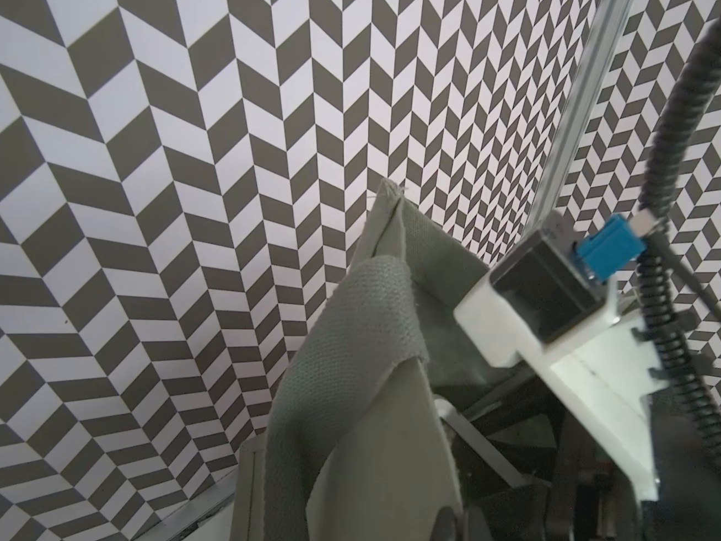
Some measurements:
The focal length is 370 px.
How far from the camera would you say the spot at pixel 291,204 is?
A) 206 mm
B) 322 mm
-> B
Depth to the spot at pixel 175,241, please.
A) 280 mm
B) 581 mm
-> A
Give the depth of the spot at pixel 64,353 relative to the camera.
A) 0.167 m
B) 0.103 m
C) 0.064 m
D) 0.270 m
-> D
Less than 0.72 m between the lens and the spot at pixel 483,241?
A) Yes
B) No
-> A
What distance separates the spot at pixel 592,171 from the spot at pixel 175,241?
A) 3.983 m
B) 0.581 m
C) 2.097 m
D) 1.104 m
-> B
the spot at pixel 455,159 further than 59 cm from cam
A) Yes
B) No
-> B
